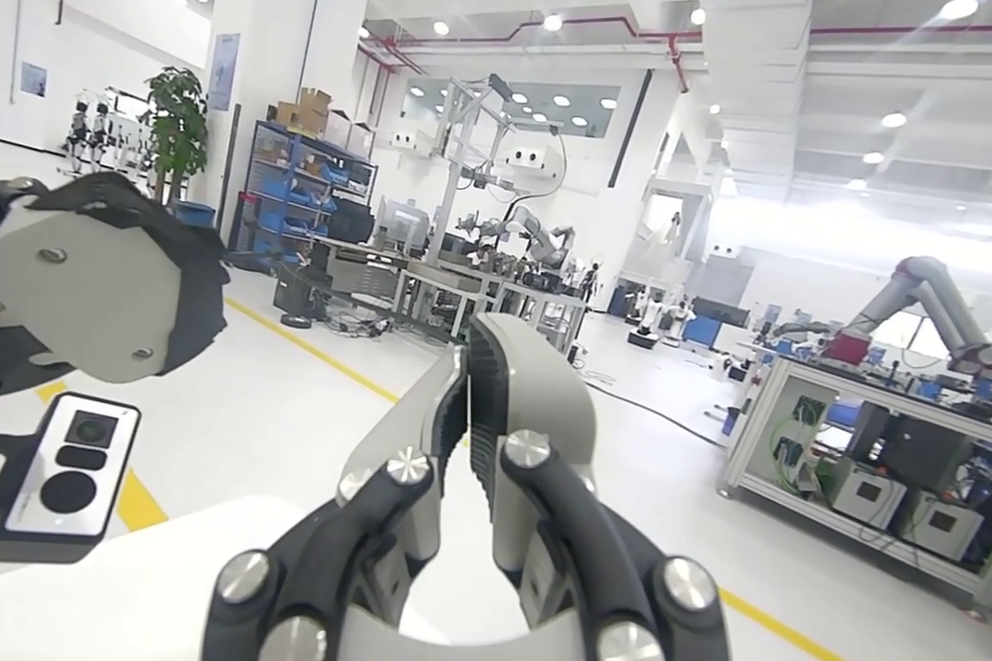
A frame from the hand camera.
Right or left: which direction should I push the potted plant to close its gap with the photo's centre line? right
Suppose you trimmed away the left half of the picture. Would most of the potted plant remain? no
